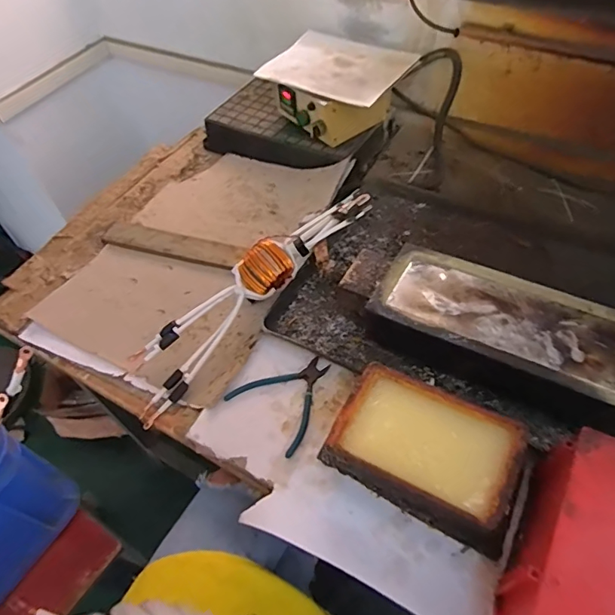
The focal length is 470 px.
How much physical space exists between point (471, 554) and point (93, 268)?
0.782m

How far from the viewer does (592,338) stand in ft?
1.877

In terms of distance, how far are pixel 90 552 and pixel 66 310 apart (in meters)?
0.404

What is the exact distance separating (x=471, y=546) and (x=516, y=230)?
54.0 centimetres

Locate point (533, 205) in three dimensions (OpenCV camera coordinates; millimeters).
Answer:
(420, -185, 879)

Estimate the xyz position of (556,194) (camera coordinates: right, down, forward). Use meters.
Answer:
(0.475, -0.211, 0.905)

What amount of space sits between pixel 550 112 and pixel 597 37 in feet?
0.431

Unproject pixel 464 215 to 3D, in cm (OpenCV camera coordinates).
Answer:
(28.4, -16.2, 85.4)

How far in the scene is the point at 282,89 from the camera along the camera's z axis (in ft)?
3.200

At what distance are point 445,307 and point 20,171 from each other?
153.2 cm

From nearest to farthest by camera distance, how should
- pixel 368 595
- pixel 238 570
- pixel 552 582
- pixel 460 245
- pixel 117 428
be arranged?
pixel 552 582 → pixel 238 570 → pixel 460 245 → pixel 368 595 → pixel 117 428

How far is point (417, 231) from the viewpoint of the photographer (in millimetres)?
842

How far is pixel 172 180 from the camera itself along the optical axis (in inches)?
41.01

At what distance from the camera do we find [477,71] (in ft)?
3.044

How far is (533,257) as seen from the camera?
2.553 ft

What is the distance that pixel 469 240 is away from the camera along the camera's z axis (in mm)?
819

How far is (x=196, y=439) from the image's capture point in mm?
618

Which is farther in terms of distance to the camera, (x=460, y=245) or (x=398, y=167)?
(x=398, y=167)

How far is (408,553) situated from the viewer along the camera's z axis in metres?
0.507

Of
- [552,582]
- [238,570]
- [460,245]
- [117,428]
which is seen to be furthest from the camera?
[117,428]

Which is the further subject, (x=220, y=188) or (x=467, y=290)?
(x=220, y=188)

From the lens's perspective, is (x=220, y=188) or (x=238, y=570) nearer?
(x=238, y=570)

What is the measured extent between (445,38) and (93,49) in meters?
1.044
